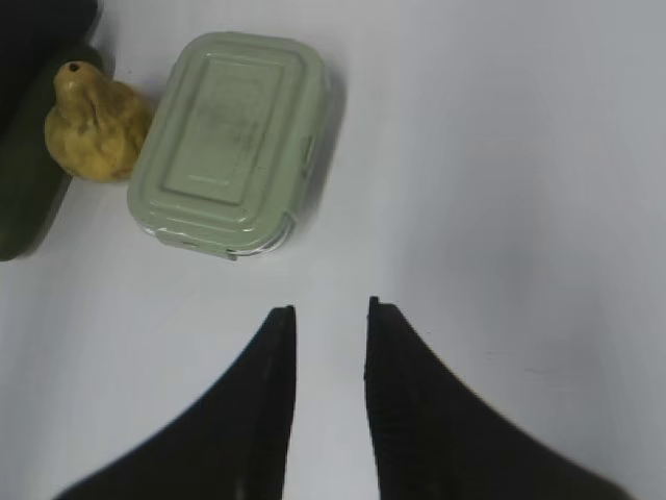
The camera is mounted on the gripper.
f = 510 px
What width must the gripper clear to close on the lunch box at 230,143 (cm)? The lunch box at 230,143: about 10.5 centimeters.
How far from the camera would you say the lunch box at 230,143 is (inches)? 12.2 inches.
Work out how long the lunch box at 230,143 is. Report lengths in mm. That's around 147 millimeters.
